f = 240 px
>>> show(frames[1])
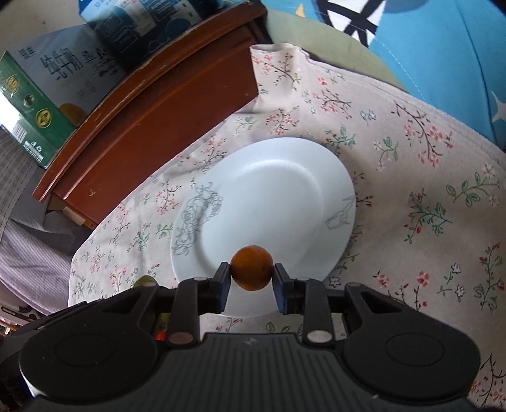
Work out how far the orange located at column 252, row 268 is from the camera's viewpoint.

About 13.8 cm.

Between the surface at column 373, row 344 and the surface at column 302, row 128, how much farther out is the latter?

About 23.5 cm.

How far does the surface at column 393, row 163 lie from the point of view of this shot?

About 18.3 cm.

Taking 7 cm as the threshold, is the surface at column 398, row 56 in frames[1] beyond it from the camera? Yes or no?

Yes.

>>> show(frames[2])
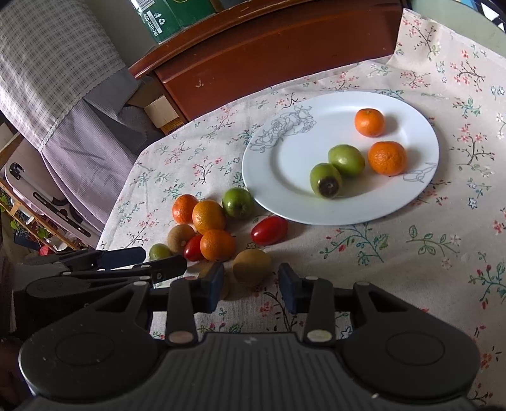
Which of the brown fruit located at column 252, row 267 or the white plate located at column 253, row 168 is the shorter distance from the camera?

The brown fruit.

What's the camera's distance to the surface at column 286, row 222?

About 19.0 cm.

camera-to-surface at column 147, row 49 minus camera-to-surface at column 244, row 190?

About 40.1 cm.

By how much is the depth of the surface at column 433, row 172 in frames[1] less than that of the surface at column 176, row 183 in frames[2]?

19.3 cm.

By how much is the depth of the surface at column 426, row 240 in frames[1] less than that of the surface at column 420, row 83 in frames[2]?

8.1 cm.

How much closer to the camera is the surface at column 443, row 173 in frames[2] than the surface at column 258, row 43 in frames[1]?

12.7 cm.

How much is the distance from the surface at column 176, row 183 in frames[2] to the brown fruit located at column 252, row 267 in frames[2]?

About 21.3 cm.

